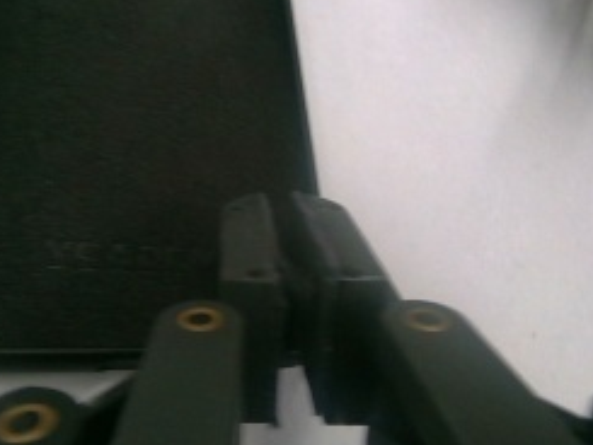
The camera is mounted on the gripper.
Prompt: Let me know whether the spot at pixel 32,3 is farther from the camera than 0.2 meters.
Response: no

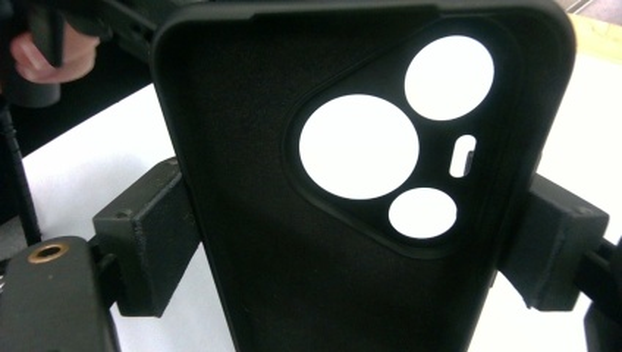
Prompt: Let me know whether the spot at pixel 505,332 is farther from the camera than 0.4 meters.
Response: no

